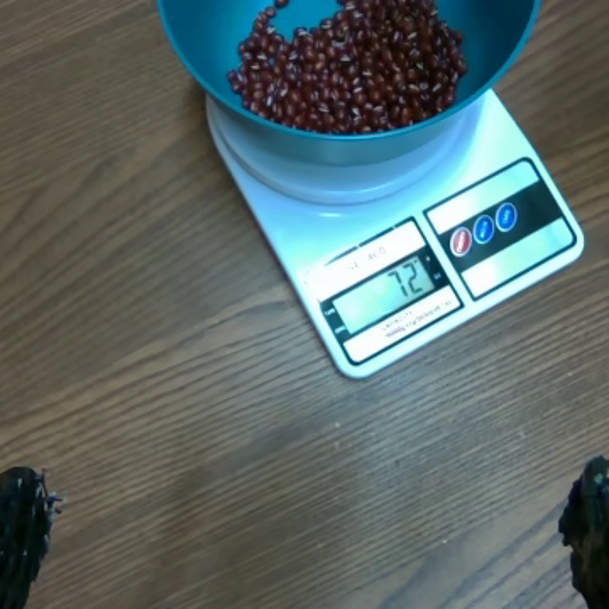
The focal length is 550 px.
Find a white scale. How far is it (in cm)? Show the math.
Location: (416, 235)
Edge pixels: (272, 246), (510, 116)
Apparent size = sqrt((510 - 272)^2 + (246 - 116)^2) = 271 px
Real size: about 15.1 cm
Depth = focal length * real size / apparent size = 550 * 15.1 / 271 = 30.6 cm
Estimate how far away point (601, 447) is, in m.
0.289
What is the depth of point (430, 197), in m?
0.297
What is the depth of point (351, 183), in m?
0.276
